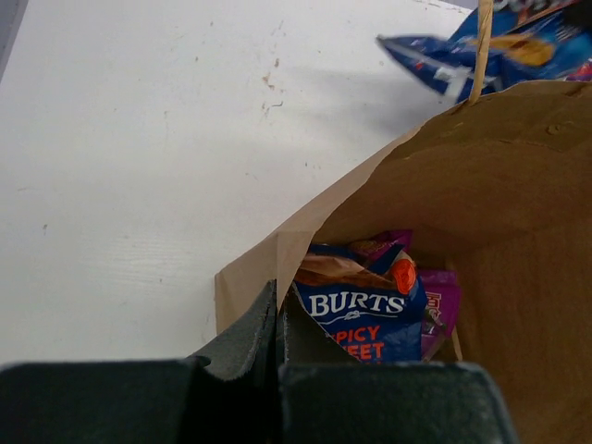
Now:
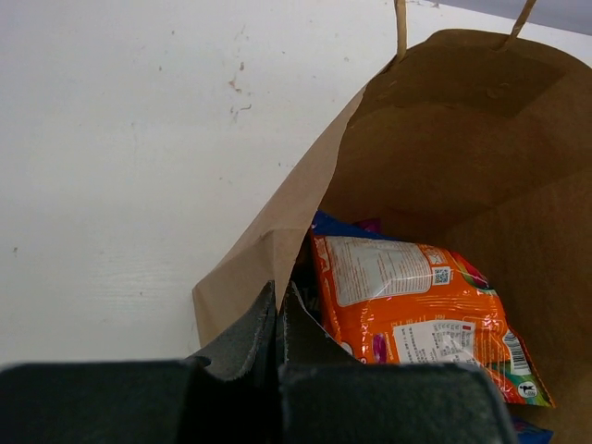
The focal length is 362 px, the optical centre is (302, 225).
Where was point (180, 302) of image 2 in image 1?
[198, 292]
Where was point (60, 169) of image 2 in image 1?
[93, 151]
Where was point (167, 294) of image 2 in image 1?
[186, 283]
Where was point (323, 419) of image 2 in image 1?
on the gripper
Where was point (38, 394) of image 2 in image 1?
on the gripper
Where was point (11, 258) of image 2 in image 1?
[41, 234]
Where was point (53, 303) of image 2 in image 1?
[76, 282]
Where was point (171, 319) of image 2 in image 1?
[188, 308]
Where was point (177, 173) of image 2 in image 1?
[205, 164]
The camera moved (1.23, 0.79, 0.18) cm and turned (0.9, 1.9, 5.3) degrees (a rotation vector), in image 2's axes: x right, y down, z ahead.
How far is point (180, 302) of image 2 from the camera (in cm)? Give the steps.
In image 1: (198, 292)
Lens distortion: small
Without the rotation = (198, 292) rotated by (-0.9, -1.9, -5.3) degrees = (192, 309)
Parallax in x = 192 − 180 = 12 px
Pixels from centre = 192 − 302 = -110 px
Depth = (focal length × move right − pixels from centre × move ahead) ÷ parallax = (362 × 1.23 − (-110) × 0.18) ÷ 12 = (445.26 − (-19.8)) ÷ 12 = 465.06 ÷ 12 = 38.8 cm
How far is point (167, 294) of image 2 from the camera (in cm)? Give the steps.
In image 1: (186, 283)
Lens distortion: small
Without the rotation = (186, 283) rotated by (-0.9, -1.9, -5.3) degrees = (179, 301)
Parallax in x = 179 − 167 = 12 px
Pixels from centre = 179 − 302 = -123 px
Depth = (focal length × move right − pixels from centre × move ahead) ÷ parallax = (362 × 1.23 − (-123) × 0.18) ÷ 12 = (445.26 − (-22.14)) ÷ 12 = 467.4 ÷ 12 = 38.9 cm
